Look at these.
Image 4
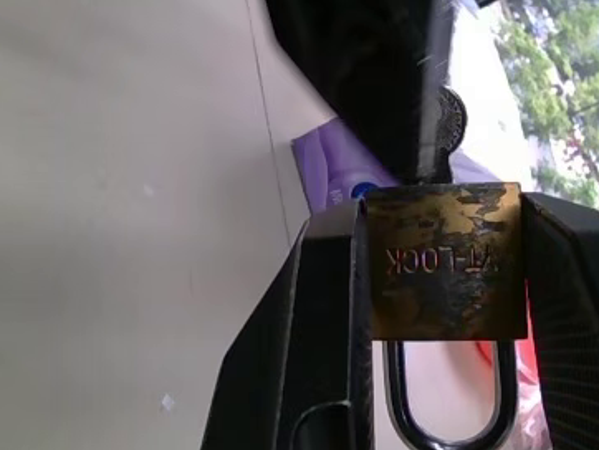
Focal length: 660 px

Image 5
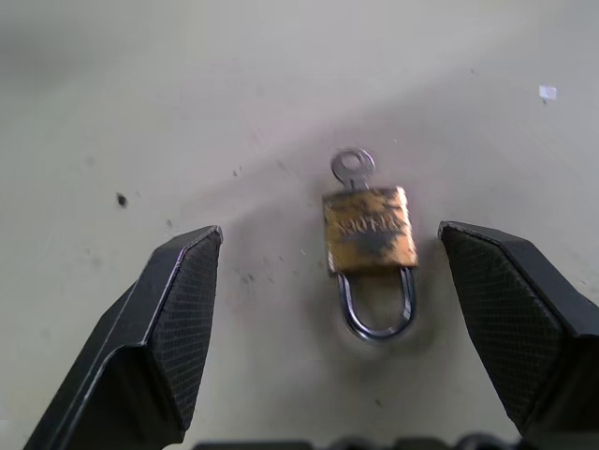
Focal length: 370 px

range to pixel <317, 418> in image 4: 0.061 m
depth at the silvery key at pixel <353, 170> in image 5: 0.113 m
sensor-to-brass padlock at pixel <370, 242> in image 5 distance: 0.097 m
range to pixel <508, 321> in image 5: 0.070 m
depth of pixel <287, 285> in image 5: 0.105 m
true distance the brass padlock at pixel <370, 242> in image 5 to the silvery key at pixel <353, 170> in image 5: 0.027 m
